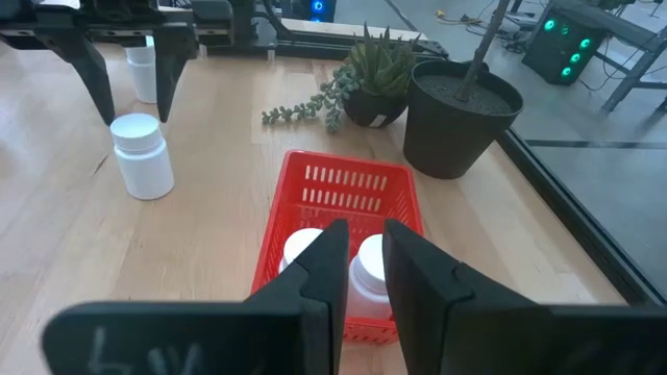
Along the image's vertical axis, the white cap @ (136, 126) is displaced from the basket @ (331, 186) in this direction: up.
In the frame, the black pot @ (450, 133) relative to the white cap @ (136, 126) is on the right.
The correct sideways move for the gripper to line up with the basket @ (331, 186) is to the left.
